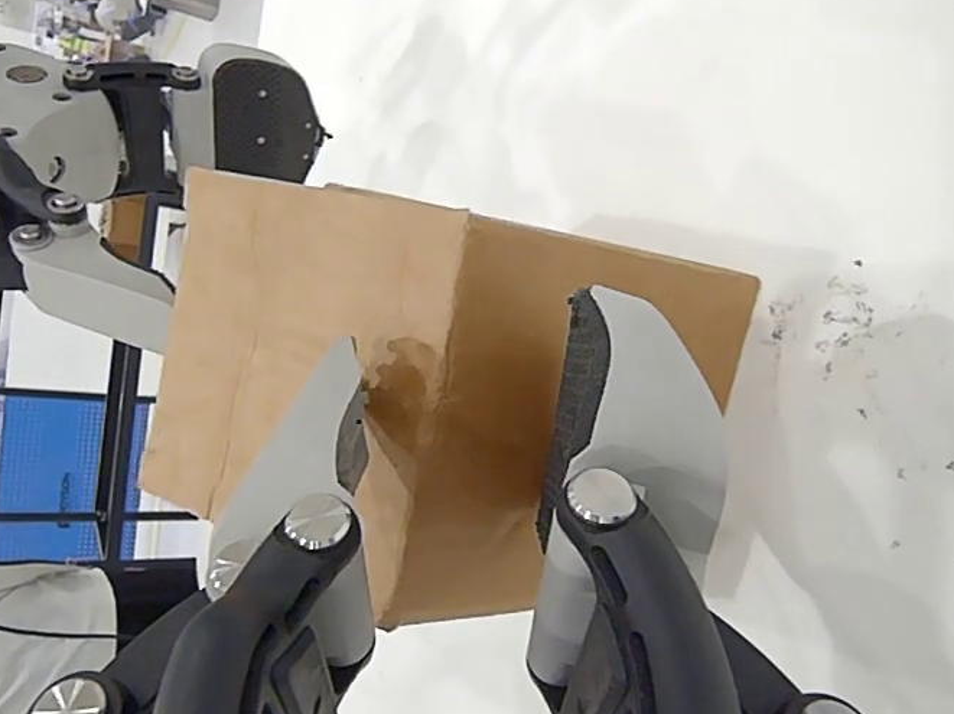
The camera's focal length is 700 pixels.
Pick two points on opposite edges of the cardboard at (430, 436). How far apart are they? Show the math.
True span ≈ 7.8 cm
Opposite edges: (389, 629), (479, 215)
Apparent span = √((479 − 389)² + (629 − 215)²) = 424 px
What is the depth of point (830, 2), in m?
0.151
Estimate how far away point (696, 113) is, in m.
0.186
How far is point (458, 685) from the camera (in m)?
0.267
